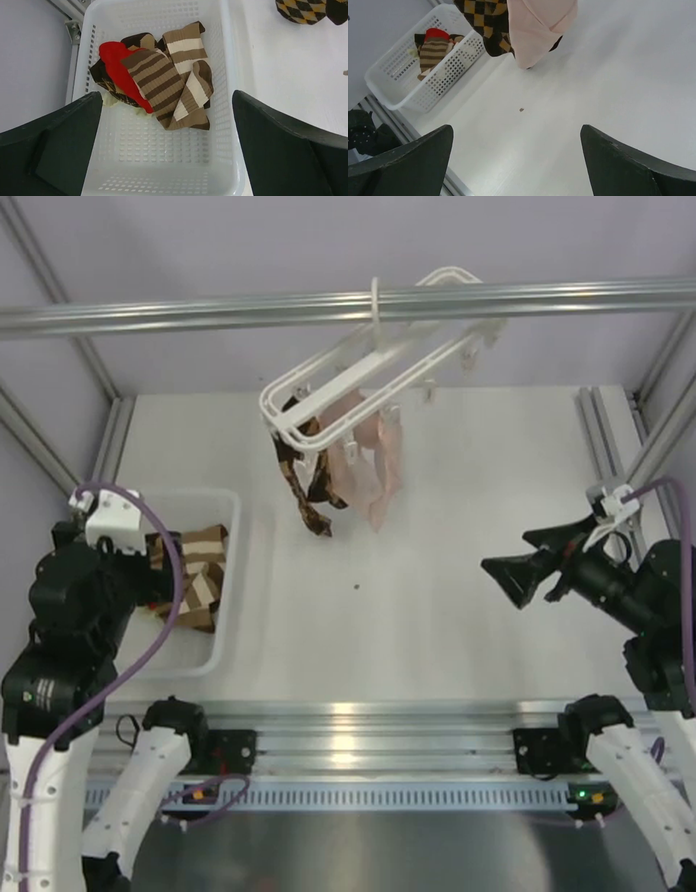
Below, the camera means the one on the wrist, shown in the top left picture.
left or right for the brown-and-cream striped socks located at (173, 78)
right
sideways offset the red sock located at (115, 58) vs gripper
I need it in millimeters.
left by 99 millimeters
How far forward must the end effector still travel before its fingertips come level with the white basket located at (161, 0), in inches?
11.1 inches
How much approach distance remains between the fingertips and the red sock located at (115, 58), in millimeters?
220 millimeters
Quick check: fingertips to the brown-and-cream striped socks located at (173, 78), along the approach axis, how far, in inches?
6.4 inches
